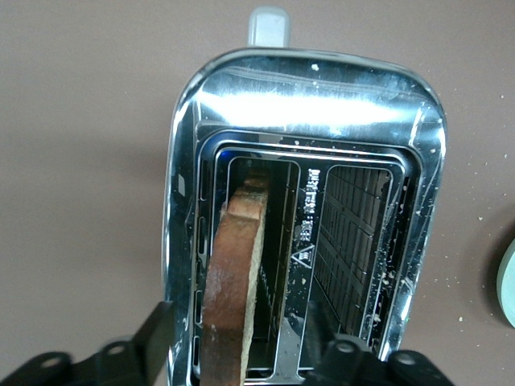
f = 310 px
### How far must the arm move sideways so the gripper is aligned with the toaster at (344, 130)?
right: 53 mm

